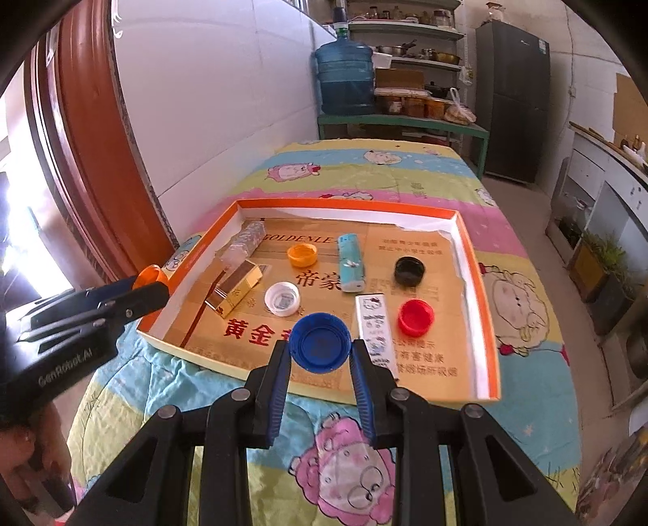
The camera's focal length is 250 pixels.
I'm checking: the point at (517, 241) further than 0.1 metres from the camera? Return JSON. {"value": true}
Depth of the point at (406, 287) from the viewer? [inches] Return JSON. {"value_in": 8.9}
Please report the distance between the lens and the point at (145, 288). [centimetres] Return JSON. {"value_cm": 13.2}
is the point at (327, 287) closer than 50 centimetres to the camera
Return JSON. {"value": true}
